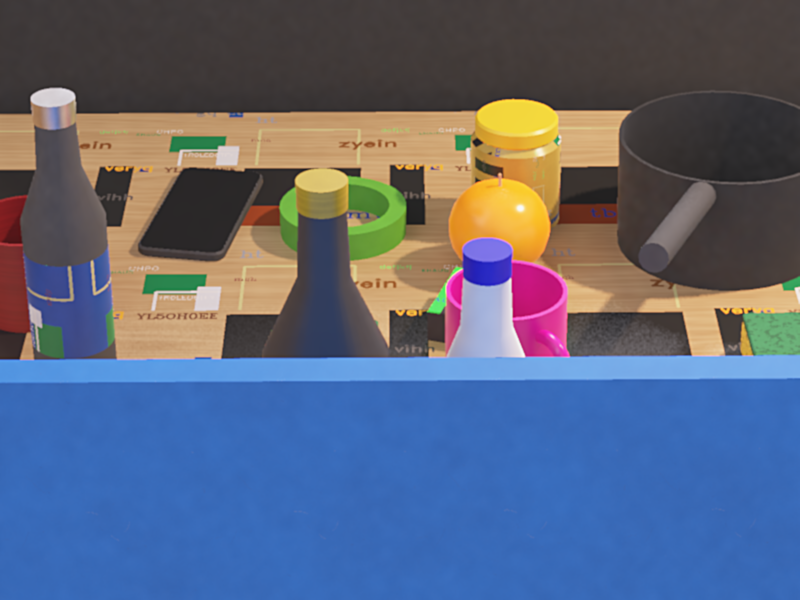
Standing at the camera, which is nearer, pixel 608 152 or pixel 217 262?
pixel 217 262

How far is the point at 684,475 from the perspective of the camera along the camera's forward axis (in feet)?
3.611

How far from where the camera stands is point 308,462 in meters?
1.097

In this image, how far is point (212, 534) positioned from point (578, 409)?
0.185m

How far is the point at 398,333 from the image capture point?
1784 millimetres

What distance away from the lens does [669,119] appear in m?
1.935

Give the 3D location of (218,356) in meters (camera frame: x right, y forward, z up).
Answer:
(-0.136, 1.756, -0.042)

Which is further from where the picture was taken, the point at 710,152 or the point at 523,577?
the point at 710,152

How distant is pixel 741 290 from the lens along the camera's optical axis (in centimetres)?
183.8

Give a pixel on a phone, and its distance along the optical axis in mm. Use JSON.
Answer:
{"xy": [201, 214], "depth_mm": 1937}

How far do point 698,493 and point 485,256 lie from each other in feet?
1.105

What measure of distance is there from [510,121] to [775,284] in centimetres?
24.7

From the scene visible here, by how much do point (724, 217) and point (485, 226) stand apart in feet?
0.603

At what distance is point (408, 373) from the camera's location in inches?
42.50

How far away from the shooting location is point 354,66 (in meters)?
2.130

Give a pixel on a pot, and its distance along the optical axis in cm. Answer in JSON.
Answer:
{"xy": [725, 215], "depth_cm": 180.3}

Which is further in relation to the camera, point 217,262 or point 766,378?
point 217,262

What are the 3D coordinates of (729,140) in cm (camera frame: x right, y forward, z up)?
(27.4, 195.2, 13.3)

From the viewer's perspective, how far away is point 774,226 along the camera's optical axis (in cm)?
181.4
